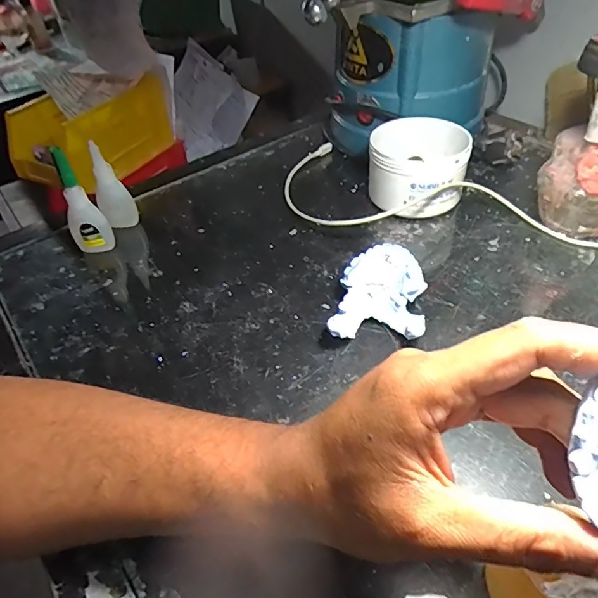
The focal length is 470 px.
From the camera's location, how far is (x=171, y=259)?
43.5 centimetres

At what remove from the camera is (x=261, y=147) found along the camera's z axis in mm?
580

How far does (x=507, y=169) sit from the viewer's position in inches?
19.64

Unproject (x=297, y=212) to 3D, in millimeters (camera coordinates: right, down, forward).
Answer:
(-2, -86, 462)

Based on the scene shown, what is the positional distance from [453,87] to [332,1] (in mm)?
143

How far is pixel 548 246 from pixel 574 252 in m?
0.020

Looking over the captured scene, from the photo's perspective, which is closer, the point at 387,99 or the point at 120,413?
the point at 120,413

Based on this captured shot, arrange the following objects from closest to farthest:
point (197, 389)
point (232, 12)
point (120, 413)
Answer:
point (120, 413), point (197, 389), point (232, 12)

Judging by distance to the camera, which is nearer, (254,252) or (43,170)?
(254,252)

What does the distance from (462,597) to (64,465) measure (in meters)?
0.202

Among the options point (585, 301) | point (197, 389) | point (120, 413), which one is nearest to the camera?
point (120, 413)

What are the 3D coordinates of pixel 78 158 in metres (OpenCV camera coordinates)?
(-0.259, -0.165, 0.550)

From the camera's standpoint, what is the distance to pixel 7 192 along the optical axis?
0.999 m

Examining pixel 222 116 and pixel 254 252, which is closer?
pixel 254 252

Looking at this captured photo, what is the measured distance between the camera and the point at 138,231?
479 mm

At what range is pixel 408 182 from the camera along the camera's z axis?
42.5 centimetres

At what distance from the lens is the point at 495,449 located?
0.929 ft

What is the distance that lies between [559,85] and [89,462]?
60.3cm

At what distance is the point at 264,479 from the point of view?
0.664 feet

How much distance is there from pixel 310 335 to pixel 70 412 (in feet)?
0.569

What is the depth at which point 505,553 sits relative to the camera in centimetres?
15.1

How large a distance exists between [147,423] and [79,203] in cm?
25.6

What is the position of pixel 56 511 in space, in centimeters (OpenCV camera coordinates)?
(-11.5, 10.1, 22.2)
